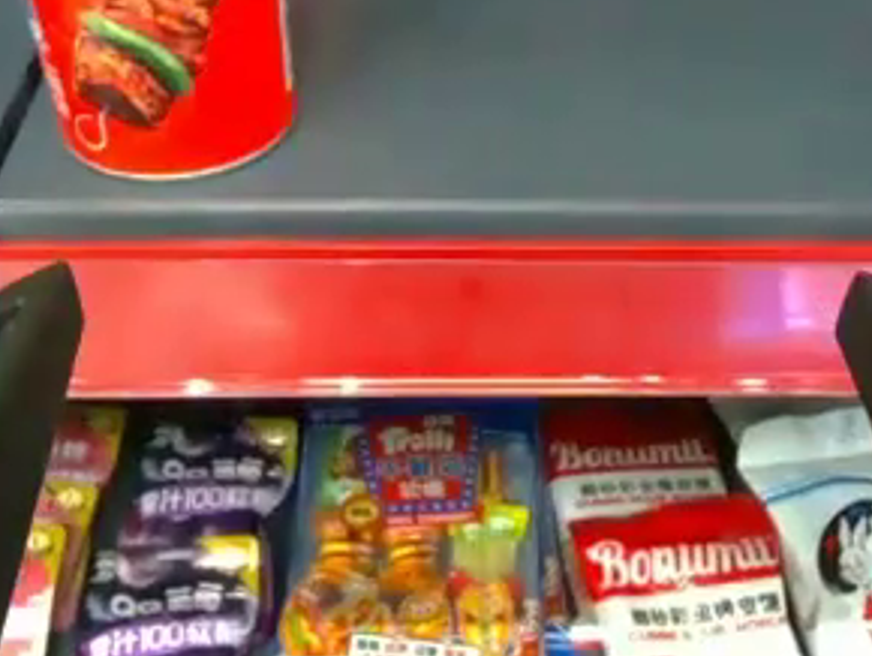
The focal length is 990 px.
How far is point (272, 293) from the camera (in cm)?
24.3
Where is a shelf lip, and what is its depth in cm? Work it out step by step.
Location: (458, 314)
Edges: (673, 242), (673, 392)
Apparent size = 392 - 242 = 150 px
Actual size: about 3.8 cm
Distance from the camera = focal length * actual size / apparent size = 990 * 3.8 / 150 = 25.1 cm
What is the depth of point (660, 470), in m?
0.662
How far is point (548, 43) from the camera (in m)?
0.304
